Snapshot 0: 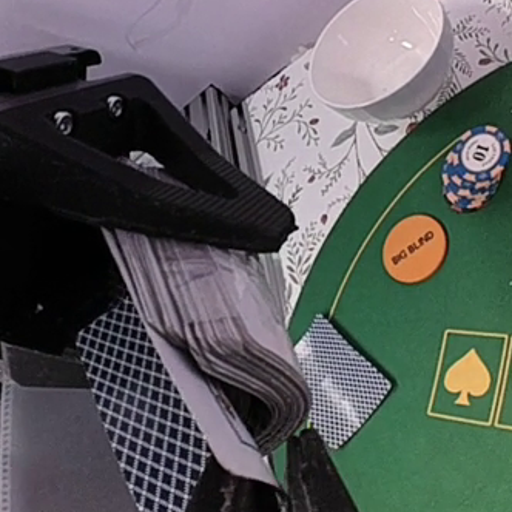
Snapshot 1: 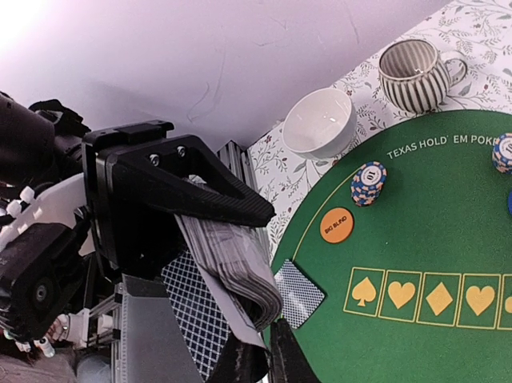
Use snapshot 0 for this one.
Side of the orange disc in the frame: right.
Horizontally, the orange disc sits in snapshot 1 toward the right.
